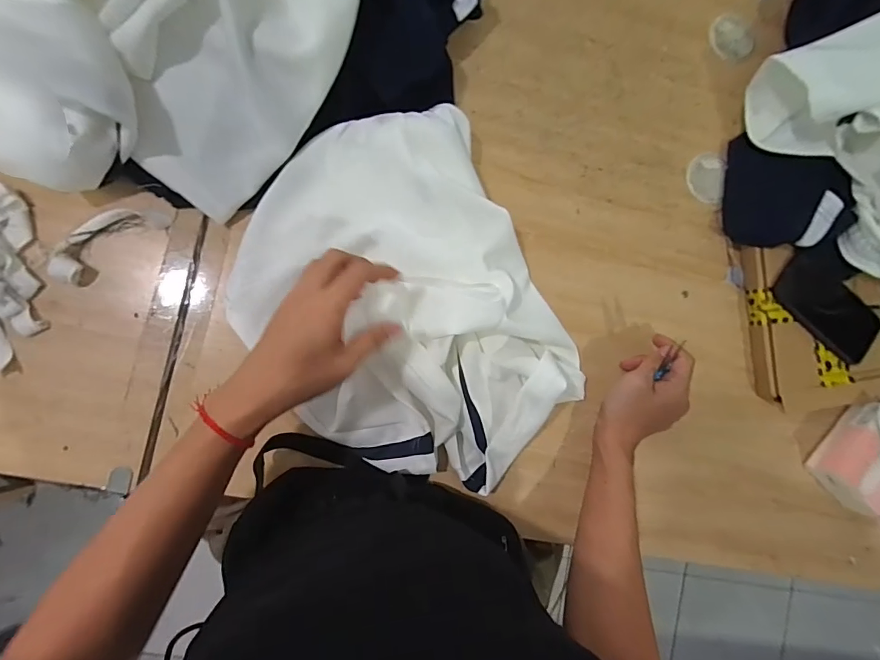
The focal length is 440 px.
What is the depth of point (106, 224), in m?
0.458
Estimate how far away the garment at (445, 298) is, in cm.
48.2
